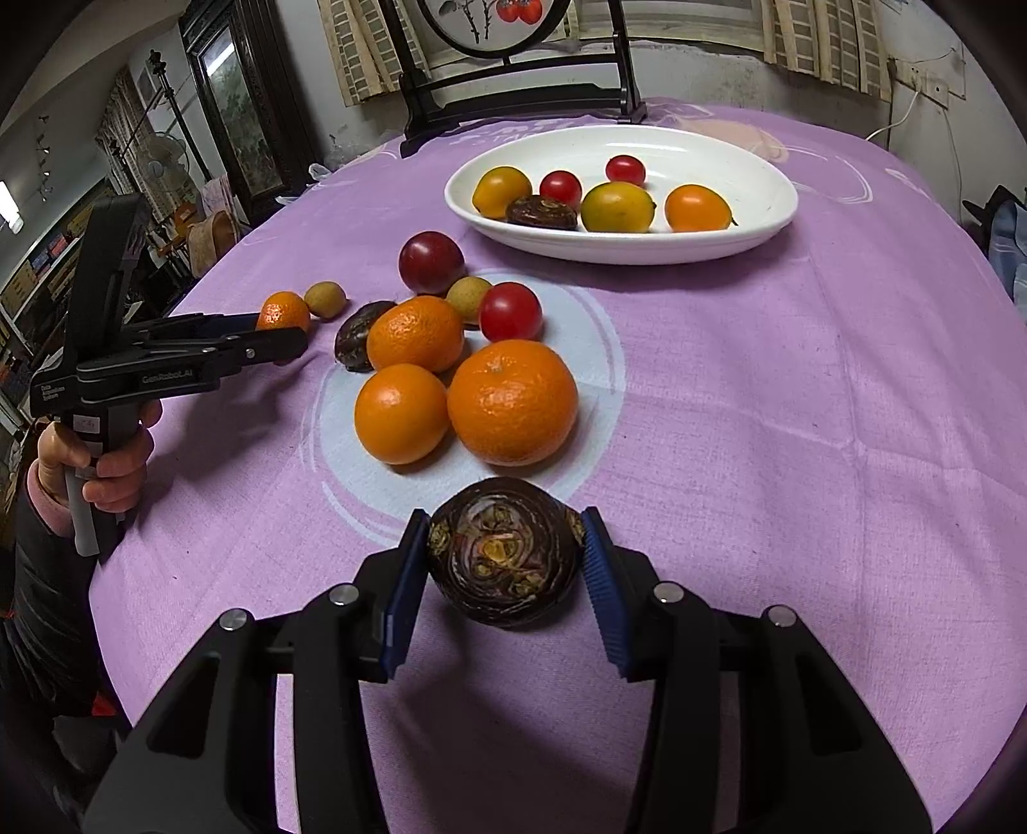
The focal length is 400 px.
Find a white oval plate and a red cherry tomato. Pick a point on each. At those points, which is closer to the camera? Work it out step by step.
White oval plate: at (761, 198), depth ≈ 21.2 cm
Red cherry tomato: at (511, 311), depth ≈ 16.9 cm
Compare the depths: 16.9 < 21.2
Answer: red cherry tomato
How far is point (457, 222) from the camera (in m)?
0.283
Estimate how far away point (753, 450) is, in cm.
12.3
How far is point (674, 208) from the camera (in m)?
0.183
